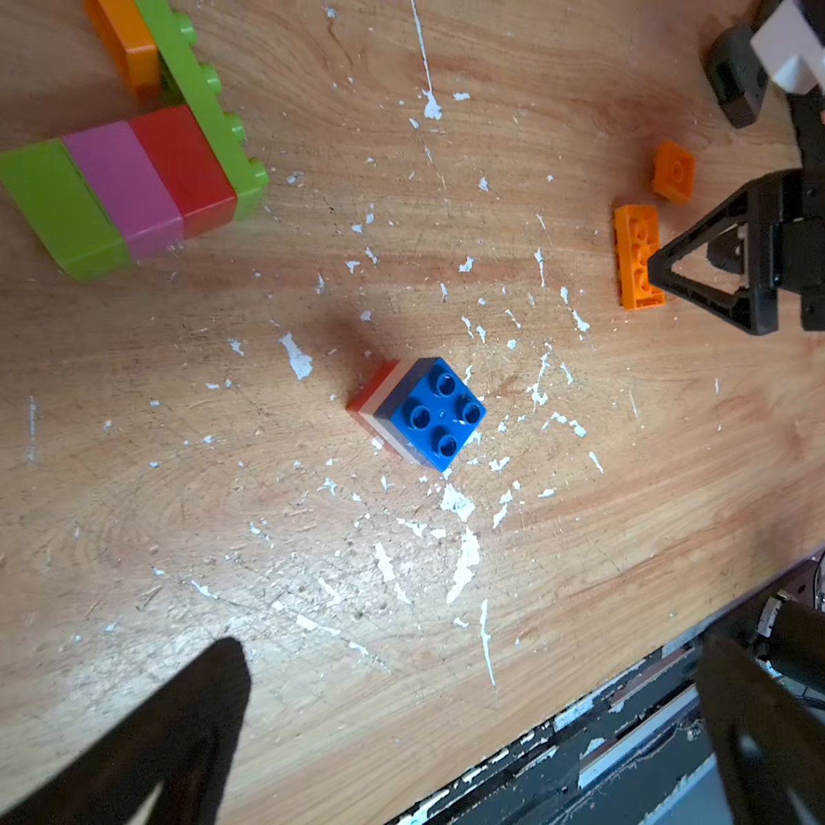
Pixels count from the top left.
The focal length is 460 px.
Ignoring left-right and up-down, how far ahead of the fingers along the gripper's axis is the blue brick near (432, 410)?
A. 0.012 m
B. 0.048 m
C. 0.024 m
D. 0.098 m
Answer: D
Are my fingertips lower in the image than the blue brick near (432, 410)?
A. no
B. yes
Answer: B
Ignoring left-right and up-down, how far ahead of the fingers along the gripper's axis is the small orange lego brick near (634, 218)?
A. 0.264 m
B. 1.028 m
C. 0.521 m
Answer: A
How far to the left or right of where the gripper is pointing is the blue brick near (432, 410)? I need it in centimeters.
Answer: left: 1.5 cm
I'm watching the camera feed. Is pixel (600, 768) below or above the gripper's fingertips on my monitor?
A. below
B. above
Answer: A
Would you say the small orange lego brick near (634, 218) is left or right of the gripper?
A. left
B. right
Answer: B
